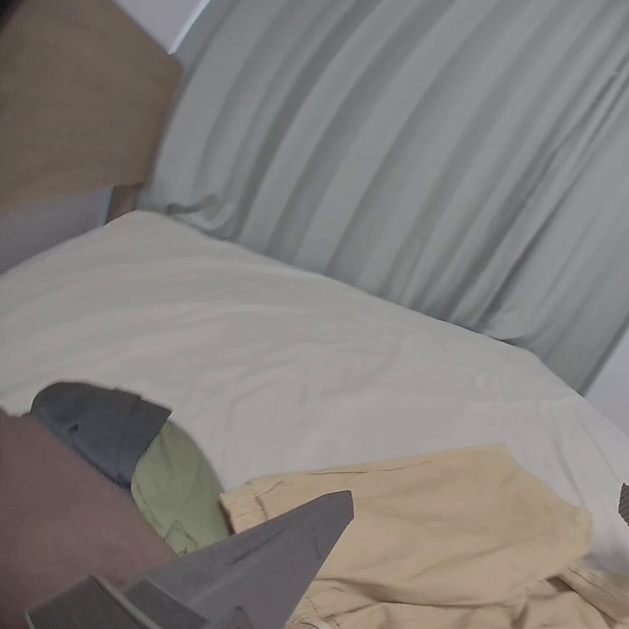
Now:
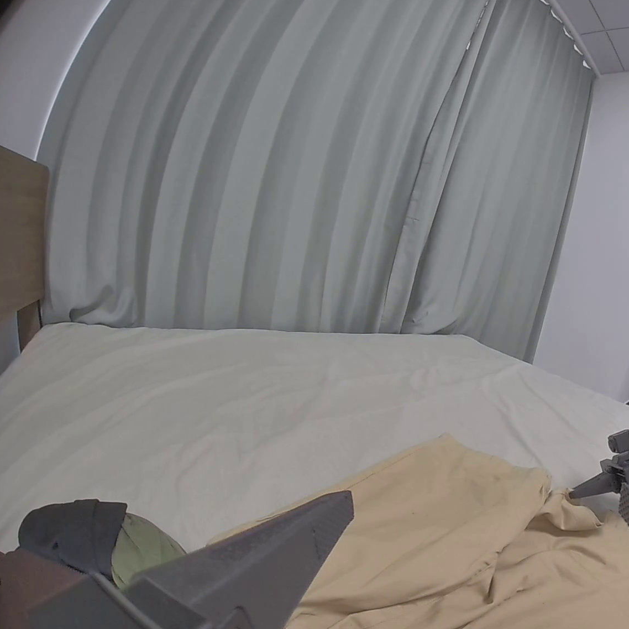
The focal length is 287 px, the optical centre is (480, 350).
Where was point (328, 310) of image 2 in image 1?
[413, 286]
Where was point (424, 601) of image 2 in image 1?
[456, 609]
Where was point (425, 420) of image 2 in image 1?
[484, 424]
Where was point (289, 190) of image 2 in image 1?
[412, 163]
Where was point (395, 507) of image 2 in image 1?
[445, 503]
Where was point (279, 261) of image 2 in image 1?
[383, 227]
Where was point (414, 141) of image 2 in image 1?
[540, 151]
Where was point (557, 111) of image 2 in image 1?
out of view
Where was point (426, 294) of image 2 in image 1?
[509, 301]
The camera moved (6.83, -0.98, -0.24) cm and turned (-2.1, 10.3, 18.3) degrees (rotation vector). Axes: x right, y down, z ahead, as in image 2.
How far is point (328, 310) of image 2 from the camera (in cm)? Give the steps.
Match in image 1: (413, 286)
Lens distortion: too large to triangulate
Depth by eye ~ 112.5 cm
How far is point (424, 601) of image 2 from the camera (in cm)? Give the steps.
Match in image 1: (456, 609)
Lens distortion: too large to triangulate
Depth by eye ~ 21.5 cm
